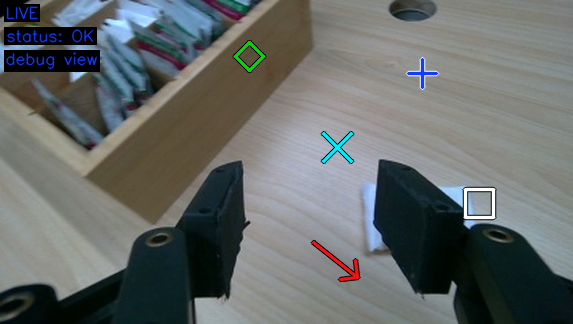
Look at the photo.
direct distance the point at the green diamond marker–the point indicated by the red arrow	177 mm
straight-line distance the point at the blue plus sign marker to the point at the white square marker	130 mm
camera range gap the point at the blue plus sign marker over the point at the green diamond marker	37 mm
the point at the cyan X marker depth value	235 mm
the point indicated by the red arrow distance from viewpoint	181 mm
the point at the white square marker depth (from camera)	196 mm
